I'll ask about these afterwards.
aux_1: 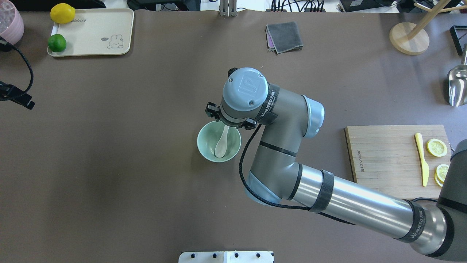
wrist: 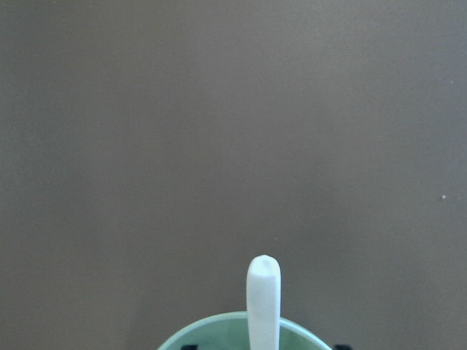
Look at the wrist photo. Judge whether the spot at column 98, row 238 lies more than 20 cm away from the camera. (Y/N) Y.
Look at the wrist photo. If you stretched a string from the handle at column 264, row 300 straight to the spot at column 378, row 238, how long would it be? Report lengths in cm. 8.6 cm.
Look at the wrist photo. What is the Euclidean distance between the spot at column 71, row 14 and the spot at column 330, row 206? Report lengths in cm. 26.8 cm.
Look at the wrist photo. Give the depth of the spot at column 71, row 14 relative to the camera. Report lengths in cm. 29.5 cm.
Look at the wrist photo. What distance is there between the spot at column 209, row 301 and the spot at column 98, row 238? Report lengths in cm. 9.8 cm.
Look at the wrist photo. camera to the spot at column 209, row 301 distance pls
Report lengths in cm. 23.9 cm.
